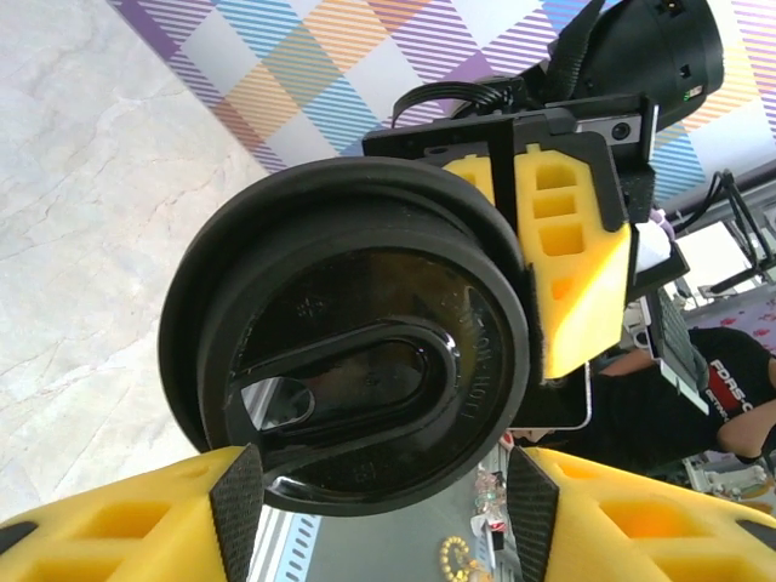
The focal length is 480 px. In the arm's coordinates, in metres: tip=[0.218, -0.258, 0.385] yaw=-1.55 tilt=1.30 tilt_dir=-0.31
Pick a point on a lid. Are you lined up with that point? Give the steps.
Lid: pixel (364, 364)
Spot straight below the gripper: (291, 500)
Offset right in the picture ≈ -0.005 m (measured in the arm's xy plane; from this camera angle, the point appears right of the landing spot)
Offset up in the picture ≈ 0.023 m
Picture right, in the arm's axes = (cos(yaw), sin(yaw)) = (cos(-1.55), sin(-1.55)) = (0.021, -1.000)
Picture up, in the arm's axes = (-sin(yaw), cos(yaw)) = (1.000, 0.021)
Move = offset right · picture right + offset up · picture up = -0.005 · (0.021, -1.000) + 0.023 · (1.000, 0.021) = (0.023, 0.005) m
Goal = tip + move = (0.218, -0.258) + (0.023, 0.005) = (0.241, -0.253) m
Length of the move = √(0.023² + 0.005²) = 0.024 m
Lined up (within 0.02 m)? 0.024 ≥ 0.02, so no
